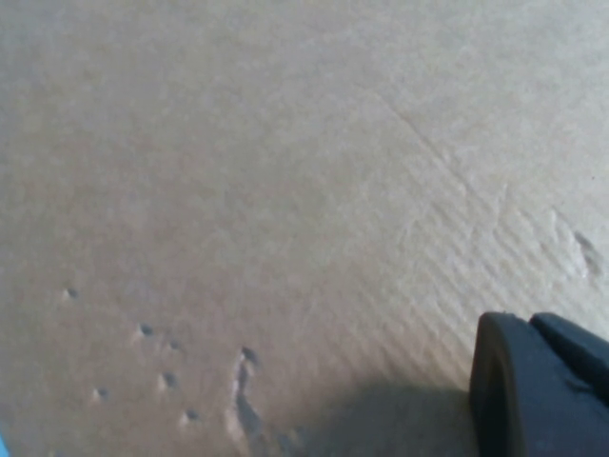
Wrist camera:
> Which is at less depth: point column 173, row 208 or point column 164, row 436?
Point column 164, row 436.
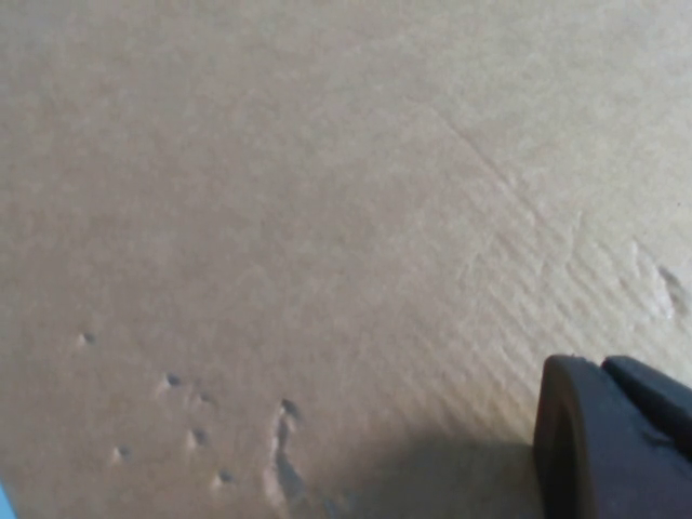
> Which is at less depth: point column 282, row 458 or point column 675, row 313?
Point column 282, row 458.
